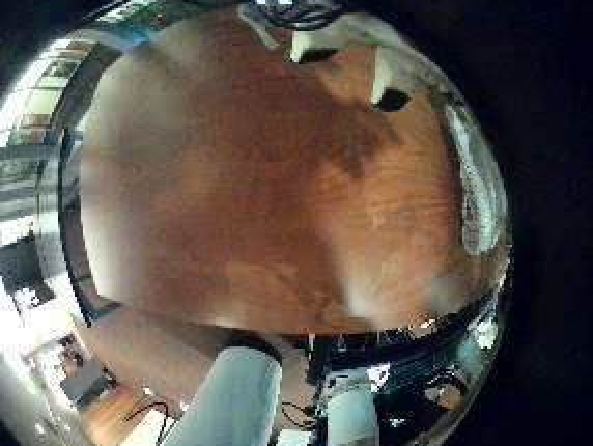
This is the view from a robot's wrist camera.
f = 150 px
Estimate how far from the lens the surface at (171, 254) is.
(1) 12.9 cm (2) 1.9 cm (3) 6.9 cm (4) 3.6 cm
1

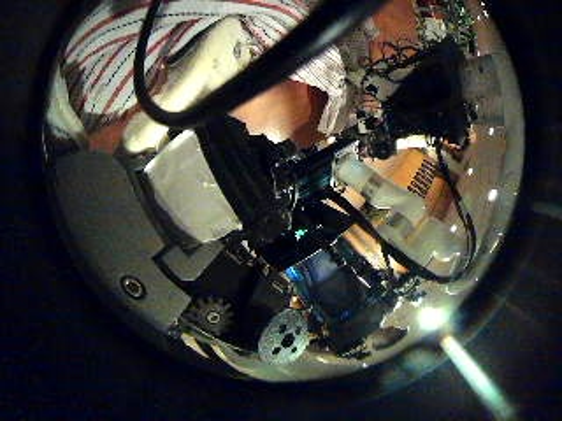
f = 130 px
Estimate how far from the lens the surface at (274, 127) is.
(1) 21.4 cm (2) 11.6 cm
1

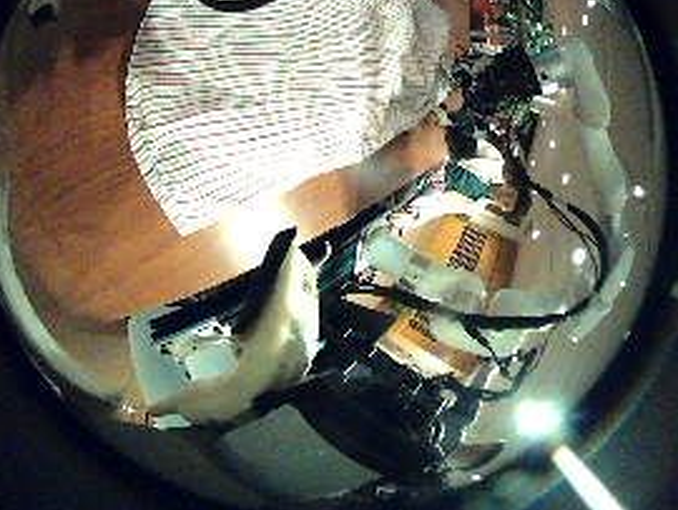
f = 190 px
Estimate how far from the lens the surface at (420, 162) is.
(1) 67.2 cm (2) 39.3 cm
2

